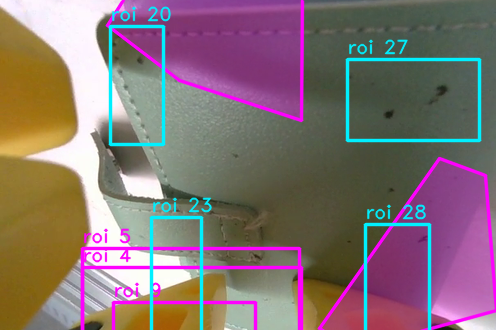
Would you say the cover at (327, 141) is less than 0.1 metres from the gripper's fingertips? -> Yes
